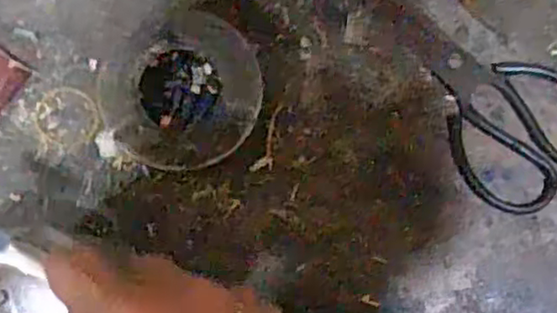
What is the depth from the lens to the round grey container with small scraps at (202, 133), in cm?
45.7
